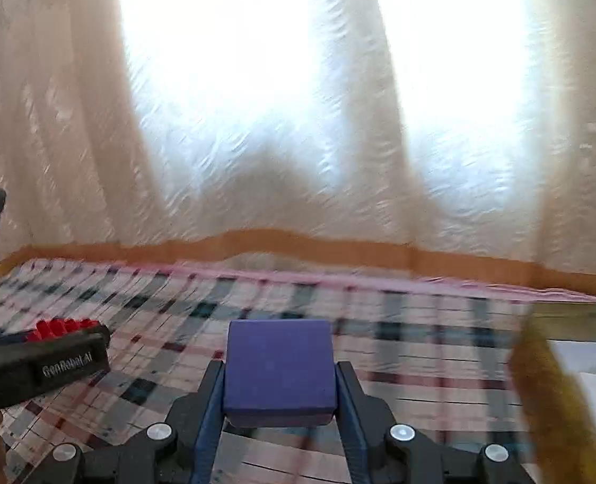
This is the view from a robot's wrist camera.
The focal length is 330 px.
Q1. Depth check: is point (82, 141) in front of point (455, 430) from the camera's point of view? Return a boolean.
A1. false

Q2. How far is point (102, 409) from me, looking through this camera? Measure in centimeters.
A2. about 17.5 centimeters

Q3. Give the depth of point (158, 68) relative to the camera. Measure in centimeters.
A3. about 27.1 centimeters

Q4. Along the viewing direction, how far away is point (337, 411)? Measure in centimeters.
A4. about 9.6 centimeters

